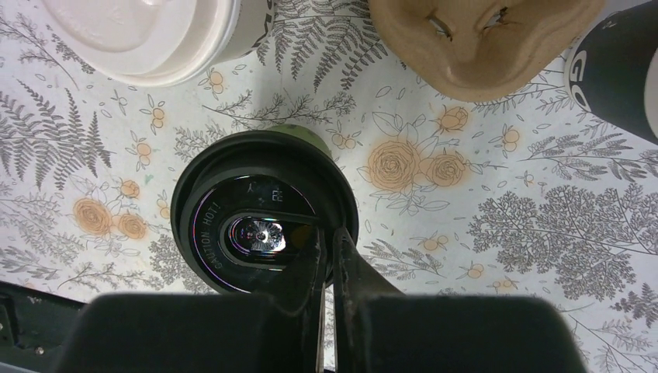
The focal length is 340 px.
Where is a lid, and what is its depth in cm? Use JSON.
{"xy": [124, 34], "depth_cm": 14.0}
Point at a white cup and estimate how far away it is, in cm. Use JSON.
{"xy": [149, 42], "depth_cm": 13.7}
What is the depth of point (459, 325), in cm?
3.1
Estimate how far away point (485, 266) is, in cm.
28.9
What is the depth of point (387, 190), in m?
0.28
